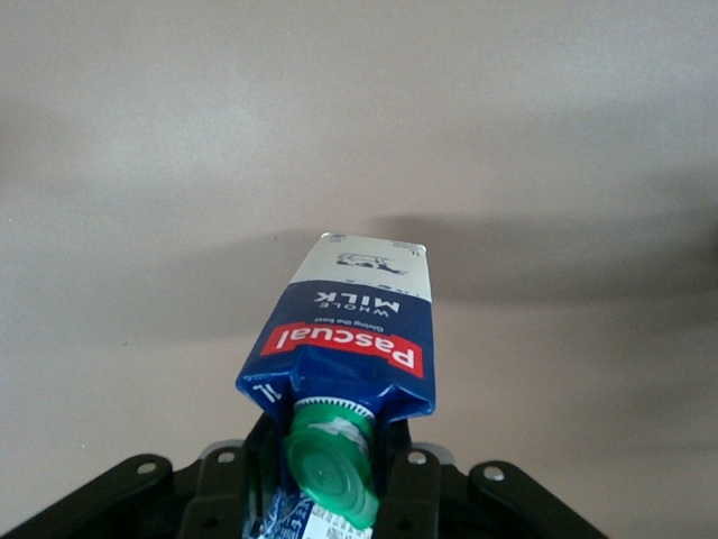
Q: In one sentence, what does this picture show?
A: It shows a carton of Pascual whole milk held between the black jaws of a gripper against a plain pale surface.
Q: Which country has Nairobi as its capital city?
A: Kenya
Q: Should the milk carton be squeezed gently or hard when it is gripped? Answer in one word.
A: Gently
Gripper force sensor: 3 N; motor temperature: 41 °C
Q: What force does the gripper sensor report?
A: 3 N
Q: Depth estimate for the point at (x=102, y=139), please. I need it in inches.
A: 15.3 inches
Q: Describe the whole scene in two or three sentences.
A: A black gripper holds a blue and white Pascual whole milk carton with a green cap, which appears upside down in the view. Behind it is a plain, pale greyish-beige surface with soft shadows across it.
